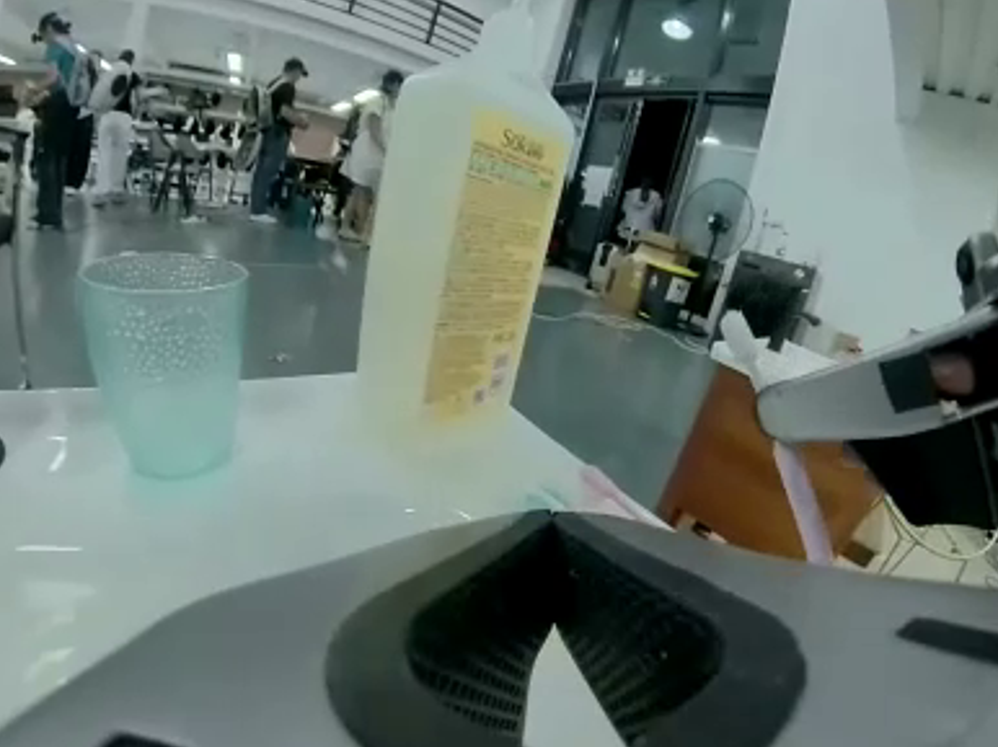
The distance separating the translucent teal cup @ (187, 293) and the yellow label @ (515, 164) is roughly 16.7 cm.
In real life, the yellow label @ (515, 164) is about 17.3 cm long.
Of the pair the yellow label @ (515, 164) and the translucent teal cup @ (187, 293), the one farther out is the yellow label.
